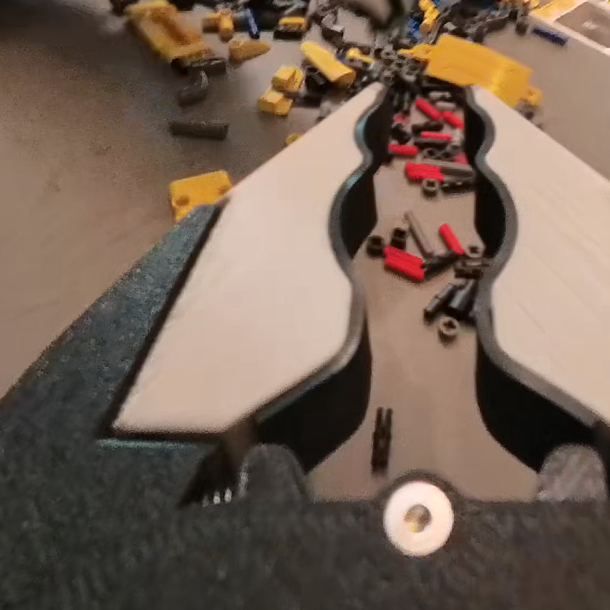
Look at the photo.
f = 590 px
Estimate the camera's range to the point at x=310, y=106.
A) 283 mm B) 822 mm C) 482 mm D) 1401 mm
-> A
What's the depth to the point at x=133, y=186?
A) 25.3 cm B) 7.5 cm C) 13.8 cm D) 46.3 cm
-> A
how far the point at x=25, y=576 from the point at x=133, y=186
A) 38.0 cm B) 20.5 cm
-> B
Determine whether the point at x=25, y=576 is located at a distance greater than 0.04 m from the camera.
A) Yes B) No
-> A
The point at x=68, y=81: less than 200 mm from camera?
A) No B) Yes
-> A
